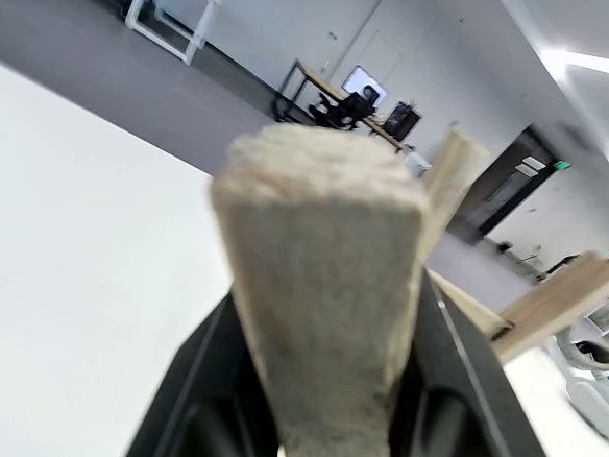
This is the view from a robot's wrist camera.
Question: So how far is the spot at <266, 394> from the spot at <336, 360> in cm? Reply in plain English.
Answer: About 1.6cm apart.

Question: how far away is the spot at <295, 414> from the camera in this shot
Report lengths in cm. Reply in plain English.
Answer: Looks like 6.0cm.

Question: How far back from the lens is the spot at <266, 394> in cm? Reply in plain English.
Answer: Its depth is about 5.9cm.

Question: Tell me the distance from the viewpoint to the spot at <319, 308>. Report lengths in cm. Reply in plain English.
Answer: Its depth is about 5.1cm.

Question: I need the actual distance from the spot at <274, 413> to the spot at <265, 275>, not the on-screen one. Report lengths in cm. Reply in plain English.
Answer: Roughly 3.0cm in a straight line.

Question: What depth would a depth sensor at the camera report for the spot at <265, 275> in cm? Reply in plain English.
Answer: The depth is 5.0cm.

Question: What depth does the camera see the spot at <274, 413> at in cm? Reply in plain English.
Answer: 6.0cm or so.

